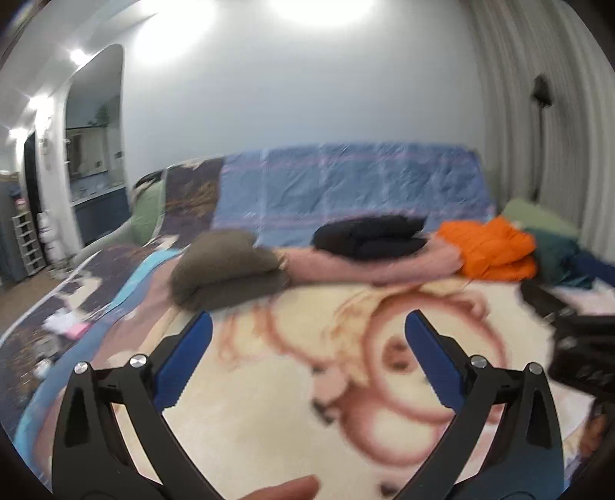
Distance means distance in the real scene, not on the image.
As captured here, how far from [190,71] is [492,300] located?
6.054 ft

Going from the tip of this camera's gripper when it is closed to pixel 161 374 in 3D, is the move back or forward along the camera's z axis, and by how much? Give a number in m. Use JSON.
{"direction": "back", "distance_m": 0.065}

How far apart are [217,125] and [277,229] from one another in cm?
78.1

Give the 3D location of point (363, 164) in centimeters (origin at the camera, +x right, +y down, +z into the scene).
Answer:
(28.3, -42.7, 112.4)

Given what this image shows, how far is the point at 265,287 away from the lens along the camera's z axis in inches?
19.46

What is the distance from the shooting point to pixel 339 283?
52.6 cm

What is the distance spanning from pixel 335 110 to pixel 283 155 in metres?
0.419

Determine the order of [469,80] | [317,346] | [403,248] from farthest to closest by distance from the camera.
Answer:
[469,80] → [403,248] → [317,346]

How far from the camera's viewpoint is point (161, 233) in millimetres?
1147

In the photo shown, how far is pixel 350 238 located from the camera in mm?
510

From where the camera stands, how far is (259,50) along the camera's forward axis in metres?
1.047

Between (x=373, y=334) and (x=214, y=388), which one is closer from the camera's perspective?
(x=214, y=388)

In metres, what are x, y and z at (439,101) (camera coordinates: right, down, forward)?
(0.849, -0.948, 1.130)

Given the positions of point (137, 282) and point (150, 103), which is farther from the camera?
point (150, 103)

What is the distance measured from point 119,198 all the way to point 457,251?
3.362 metres

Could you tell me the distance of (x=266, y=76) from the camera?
111.7cm

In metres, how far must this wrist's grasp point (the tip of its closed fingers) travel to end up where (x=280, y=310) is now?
0.346

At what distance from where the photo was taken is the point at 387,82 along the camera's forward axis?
1.111 meters

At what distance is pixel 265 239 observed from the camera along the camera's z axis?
1.090m

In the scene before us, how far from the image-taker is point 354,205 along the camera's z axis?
1.093 m

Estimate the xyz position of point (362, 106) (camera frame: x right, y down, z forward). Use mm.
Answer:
(319, -824, 1171)

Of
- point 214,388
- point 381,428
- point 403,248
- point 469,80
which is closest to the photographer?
point 381,428

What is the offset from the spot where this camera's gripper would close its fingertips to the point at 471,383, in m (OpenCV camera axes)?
(0.057, 0.011, -0.073)

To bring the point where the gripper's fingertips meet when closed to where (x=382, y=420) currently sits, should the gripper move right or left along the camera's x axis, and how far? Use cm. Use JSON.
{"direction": "right", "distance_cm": 9.3}

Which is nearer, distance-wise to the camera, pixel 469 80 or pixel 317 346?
pixel 317 346

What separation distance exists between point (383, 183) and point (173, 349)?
1.168 m

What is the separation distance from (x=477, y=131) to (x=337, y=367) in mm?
1748
